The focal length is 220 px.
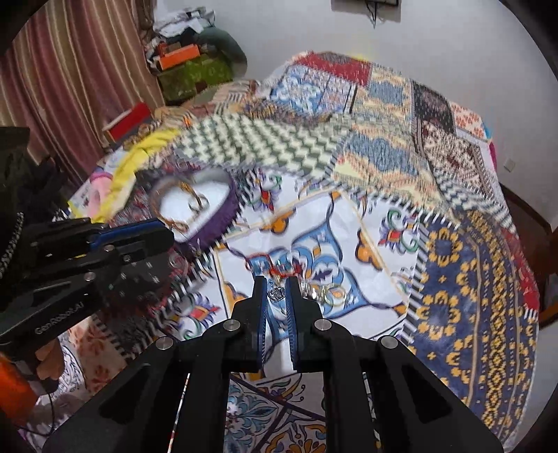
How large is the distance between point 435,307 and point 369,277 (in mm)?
68

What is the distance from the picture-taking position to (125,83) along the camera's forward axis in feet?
3.593

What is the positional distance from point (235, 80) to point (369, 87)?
1457 mm

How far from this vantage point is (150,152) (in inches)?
17.21

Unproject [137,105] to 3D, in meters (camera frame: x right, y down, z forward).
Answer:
(-0.760, -0.711, 0.894)

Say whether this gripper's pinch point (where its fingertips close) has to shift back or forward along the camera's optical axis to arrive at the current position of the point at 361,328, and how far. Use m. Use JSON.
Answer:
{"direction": "forward", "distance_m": 0.021}

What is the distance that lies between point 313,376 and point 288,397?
25 millimetres

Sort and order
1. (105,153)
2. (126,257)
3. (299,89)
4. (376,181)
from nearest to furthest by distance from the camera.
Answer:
(126,257)
(376,181)
(299,89)
(105,153)

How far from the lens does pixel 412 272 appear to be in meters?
0.164

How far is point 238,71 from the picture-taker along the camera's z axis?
4.636 ft

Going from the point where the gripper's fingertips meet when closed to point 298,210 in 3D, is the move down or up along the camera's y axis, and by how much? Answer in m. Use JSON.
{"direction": "up", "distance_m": 0.055}

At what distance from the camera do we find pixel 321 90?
49.0 cm

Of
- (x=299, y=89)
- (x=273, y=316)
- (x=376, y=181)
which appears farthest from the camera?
(x=299, y=89)

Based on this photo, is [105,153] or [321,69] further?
[105,153]

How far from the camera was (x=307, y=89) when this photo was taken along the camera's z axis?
485 mm

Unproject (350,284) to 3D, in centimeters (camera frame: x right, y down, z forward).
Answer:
(6.9, 4.8, 17.8)

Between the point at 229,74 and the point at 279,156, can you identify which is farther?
the point at 229,74

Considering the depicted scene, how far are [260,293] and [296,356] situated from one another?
0.126 ft

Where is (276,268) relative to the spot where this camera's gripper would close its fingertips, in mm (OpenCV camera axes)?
(3, -1, 69)

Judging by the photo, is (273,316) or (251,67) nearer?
(273,316)

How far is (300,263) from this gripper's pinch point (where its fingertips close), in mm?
72

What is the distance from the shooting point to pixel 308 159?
241 mm

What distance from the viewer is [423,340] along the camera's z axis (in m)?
0.119

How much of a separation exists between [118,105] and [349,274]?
1925 mm

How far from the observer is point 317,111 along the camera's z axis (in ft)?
1.536

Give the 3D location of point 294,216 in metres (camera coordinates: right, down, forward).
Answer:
(0.022, -0.013, 0.208)

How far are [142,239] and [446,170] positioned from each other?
50.1 centimetres
